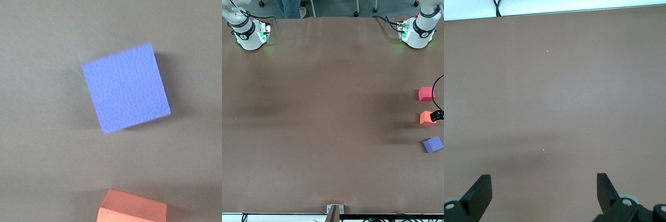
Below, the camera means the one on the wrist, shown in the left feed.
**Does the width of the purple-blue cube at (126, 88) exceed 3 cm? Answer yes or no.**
Yes

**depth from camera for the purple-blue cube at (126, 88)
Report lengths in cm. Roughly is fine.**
28 cm

